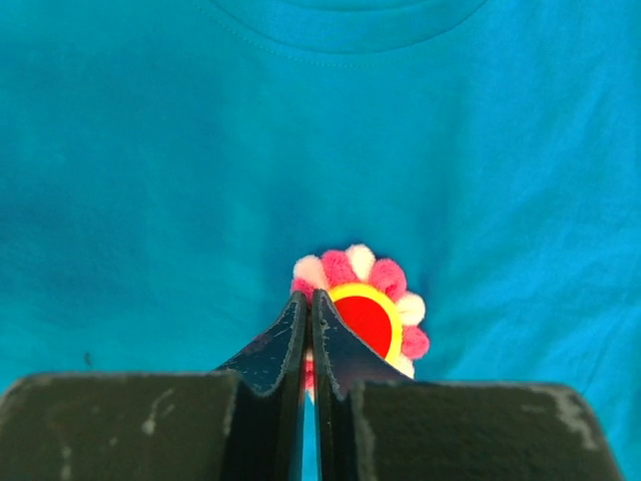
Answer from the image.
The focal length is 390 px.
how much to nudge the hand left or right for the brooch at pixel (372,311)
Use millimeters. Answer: right by 25 millimeters
